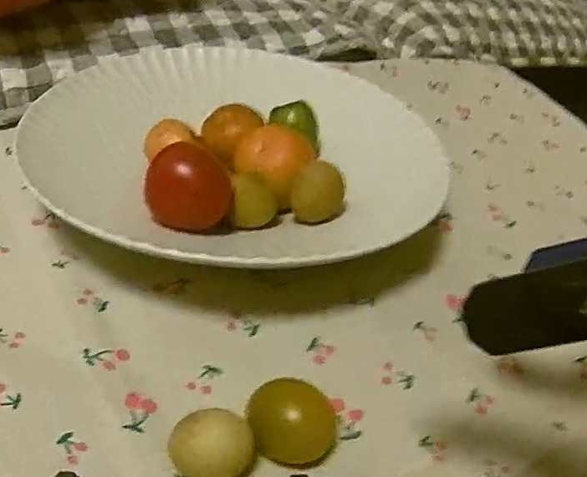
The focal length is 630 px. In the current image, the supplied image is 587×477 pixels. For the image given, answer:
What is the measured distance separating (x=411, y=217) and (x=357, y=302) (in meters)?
0.044

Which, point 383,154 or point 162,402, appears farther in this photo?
point 383,154

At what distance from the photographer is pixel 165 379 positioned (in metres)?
0.226

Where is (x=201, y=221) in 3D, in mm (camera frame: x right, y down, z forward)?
(-38, -7, 259)

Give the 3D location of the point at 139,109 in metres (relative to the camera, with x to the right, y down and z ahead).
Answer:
(-0.086, -0.076, 0.345)

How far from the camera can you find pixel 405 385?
24.1 cm

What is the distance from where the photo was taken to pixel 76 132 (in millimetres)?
309

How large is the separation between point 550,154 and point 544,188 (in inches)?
1.92

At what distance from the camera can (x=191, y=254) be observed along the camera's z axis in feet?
0.724

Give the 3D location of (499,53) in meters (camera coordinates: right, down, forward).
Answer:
(0.202, -0.183, 0.564)

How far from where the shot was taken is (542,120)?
45.8 centimetres

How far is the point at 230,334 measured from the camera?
0.248 metres

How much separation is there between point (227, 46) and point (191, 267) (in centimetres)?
20.8

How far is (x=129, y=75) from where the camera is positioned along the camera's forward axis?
355 millimetres

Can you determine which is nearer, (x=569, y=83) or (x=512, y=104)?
(x=512, y=104)

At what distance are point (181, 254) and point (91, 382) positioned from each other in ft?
0.192

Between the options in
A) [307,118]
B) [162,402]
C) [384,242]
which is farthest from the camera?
[307,118]

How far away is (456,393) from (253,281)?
0.326 ft

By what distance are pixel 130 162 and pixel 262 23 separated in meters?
0.190

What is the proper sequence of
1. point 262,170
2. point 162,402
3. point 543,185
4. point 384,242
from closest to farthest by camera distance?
point 162,402 < point 384,242 < point 262,170 < point 543,185

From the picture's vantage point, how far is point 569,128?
45.4 cm

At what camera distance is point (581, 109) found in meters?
0.712

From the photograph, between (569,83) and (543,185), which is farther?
(569,83)
